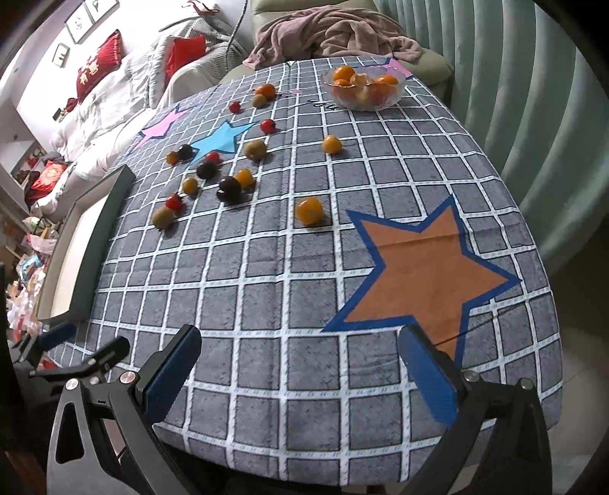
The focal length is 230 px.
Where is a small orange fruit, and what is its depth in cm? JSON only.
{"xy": [309, 210], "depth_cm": 18.7}
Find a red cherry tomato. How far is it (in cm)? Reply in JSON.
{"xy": [267, 126], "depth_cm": 28.0}
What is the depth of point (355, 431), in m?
0.11
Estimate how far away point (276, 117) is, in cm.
31.0
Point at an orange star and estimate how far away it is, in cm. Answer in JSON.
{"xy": [426, 277], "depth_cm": 15.4}
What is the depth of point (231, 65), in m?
0.89
